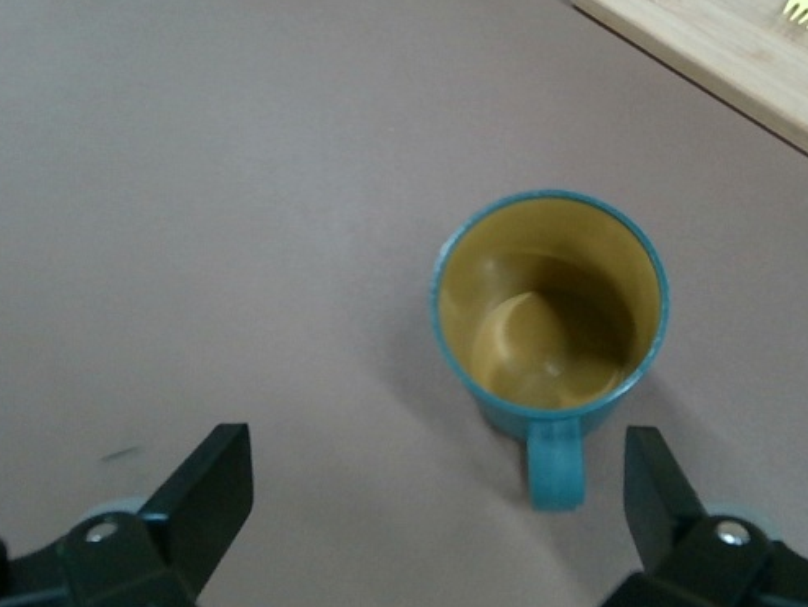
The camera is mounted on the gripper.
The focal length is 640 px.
<question>Must the end effector translate rightward to align with the handle at pixel x=555, y=440? True or false?</question>
<answer>True.</answer>
<question>By how much should the gripper move forward to bring its tips level with the cup?</question>
<answer>6 inches.</answer>
<question>Determine the lateral and vertical displacement of the end effector required to align it with the cup in the end effector's frame.</question>
<answer>2 inches right; 1 inch up.</answer>
<question>Tell me whether the jaws would still fall short of the handle at pixel x=555, y=440 once pushed 5 inches along their axis. True or false?</question>
<answer>False.</answer>
